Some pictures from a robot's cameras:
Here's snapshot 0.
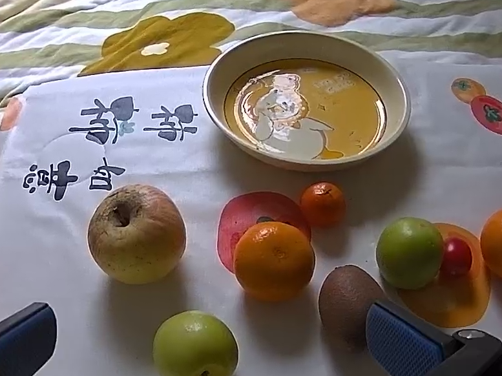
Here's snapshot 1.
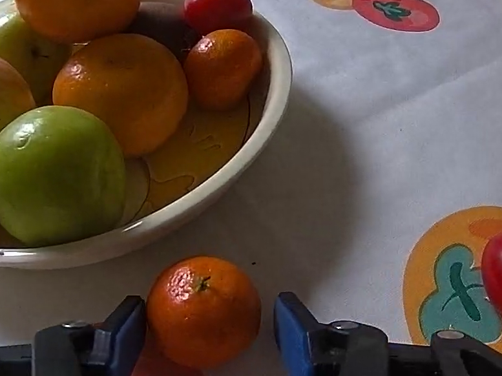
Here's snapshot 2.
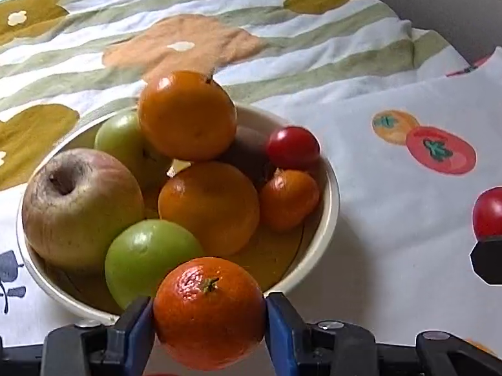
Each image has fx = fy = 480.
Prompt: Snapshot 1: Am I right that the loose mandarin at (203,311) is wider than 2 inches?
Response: Nope

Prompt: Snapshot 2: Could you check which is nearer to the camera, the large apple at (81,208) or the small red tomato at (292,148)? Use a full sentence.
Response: When the large apple at (81,208) and the small red tomato at (292,148) are compared by distance to the camera, the closer is the large apple.

